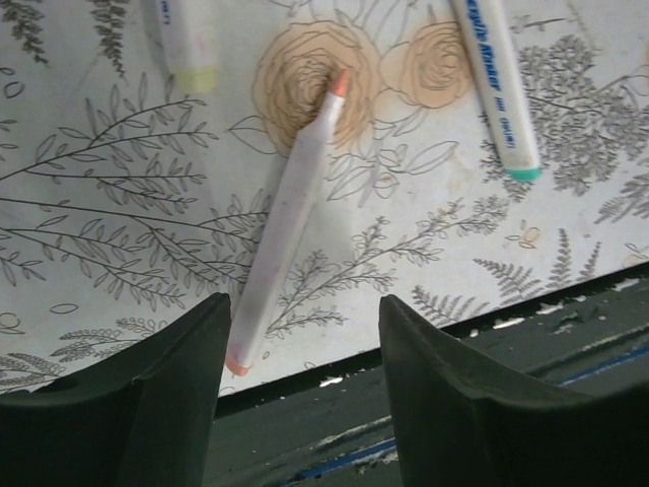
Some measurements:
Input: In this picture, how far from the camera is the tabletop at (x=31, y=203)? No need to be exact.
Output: 0.12 meters
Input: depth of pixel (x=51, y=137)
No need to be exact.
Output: 0.11 meters
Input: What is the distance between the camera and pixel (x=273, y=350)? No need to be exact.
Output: 0.18 meters
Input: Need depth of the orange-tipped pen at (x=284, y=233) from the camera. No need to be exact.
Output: 0.15 meters
